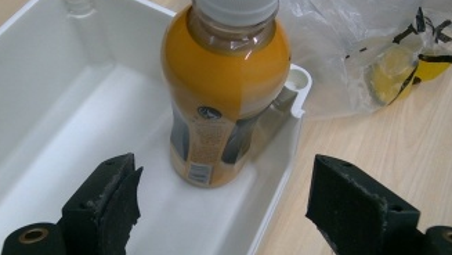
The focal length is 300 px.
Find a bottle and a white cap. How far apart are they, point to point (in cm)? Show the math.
Bottle: at (224, 50), depth ≈ 11.3 cm
White cap: at (239, 7), depth ≈ 9.9 cm
Difference in the image plane ≈ 1.0 cm
Depth difference = 11.3 − 9.9 = 1.4 cm
Straight-line distance = √(difference in the image plane² + depth difference²) = √(1.0² + 1.4²) = 1.7 cm
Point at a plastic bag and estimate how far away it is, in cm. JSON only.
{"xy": [375, 39], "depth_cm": 23.3}
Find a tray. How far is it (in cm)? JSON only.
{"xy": [50, 104], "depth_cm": 25.7}
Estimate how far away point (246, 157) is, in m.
0.222
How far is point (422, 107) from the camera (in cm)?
27.6
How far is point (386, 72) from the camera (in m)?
0.247
